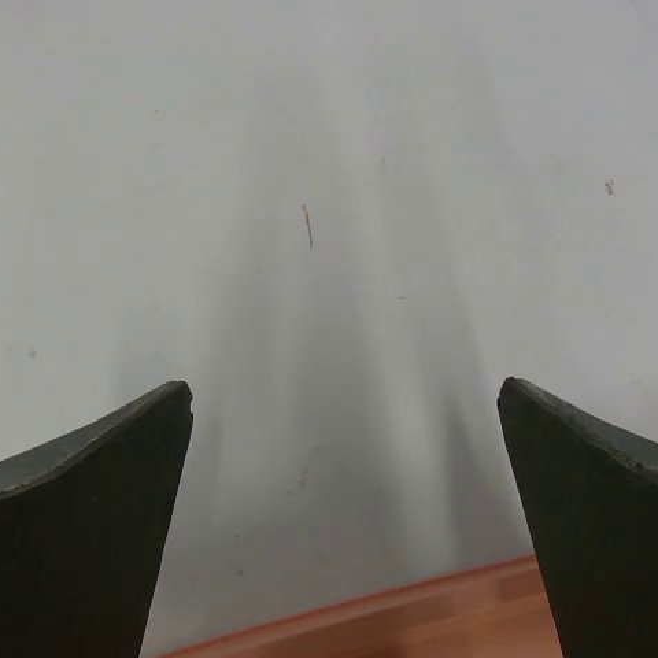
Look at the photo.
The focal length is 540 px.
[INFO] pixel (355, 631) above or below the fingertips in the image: Below.
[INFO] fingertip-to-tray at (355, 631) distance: 2.9 inches.
